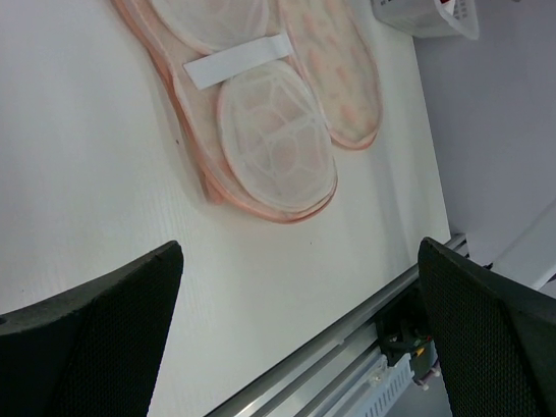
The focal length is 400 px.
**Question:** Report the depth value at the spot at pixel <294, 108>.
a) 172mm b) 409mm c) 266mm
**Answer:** b)

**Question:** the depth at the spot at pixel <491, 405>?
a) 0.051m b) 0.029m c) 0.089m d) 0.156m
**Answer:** c)

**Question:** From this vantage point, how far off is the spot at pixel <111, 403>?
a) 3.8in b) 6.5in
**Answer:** a)

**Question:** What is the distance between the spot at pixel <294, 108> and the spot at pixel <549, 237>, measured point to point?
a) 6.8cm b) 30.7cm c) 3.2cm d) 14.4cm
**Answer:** b)

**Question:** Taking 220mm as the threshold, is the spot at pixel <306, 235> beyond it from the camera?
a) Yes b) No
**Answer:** a)

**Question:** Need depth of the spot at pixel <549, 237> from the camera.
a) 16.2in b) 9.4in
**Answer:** a)

